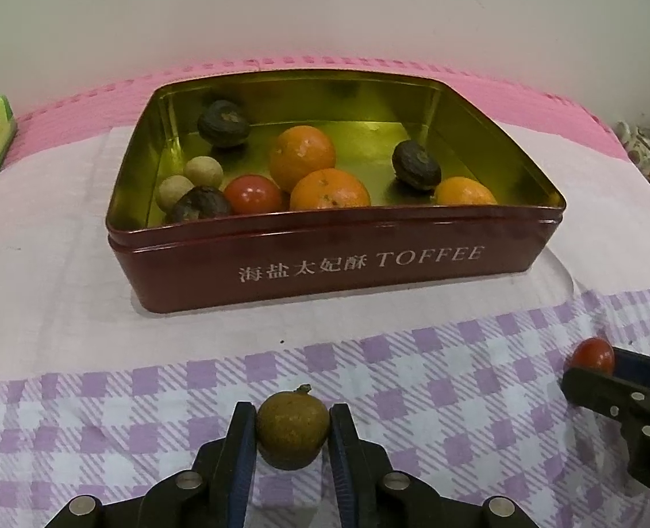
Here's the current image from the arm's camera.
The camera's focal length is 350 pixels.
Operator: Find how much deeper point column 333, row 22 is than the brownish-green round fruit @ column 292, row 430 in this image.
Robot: My estimate is 11.3 inches.
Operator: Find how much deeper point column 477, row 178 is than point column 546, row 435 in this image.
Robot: My estimate is 5.0 inches.
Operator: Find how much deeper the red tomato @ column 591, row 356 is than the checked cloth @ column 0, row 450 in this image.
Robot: My estimate is 1.8 inches.
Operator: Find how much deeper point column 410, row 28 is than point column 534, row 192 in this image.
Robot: My estimate is 8.5 inches.
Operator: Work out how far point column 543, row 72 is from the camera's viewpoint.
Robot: The depth is 18.6 inches.
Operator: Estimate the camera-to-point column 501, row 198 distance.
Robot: I'd estimate 9.1 inches.
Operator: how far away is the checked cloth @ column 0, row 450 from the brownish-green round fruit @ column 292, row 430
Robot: About 5.7 inches, straight-line.
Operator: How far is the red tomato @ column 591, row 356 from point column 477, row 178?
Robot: About 6.4 inches apart.
